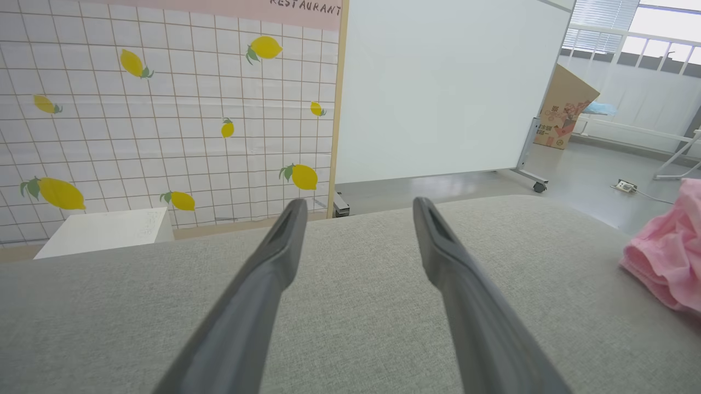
Can you measure the spot at pixel (87, 163) to the spot at pixel (592, 66) in cm? Leave out the unit.

375.1

Can you measure the spot at pixel (464, 43) to the spot at pixel (354, 168) in cm? Leave out the unit.

63.2

Can you measure the spot at pixel (574, 314) to the spot at pixel (151, 276) in cm? Leave out the unit.

37.5

What's the depth of the spot at pixel (87, 163) in this frame in cm? Leave out the unit.

59.0

How far off is the spot at pixel (354, 168) from whoever took this picture in cm? Leave out the unit.

104.8

Estimate the distance from the camera to the spot at pixel (151, 276). [cm] Leave out the unit.

22.6

